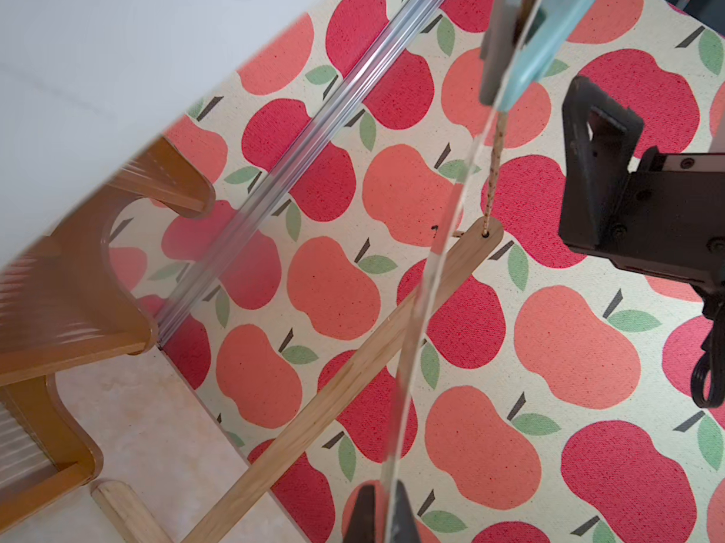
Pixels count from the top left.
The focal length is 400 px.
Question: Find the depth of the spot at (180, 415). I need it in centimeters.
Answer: 58.9 centimetres

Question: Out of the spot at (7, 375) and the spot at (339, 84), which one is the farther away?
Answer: the spot at (339, 84)

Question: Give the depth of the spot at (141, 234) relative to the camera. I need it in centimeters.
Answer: 59.4 centimetres

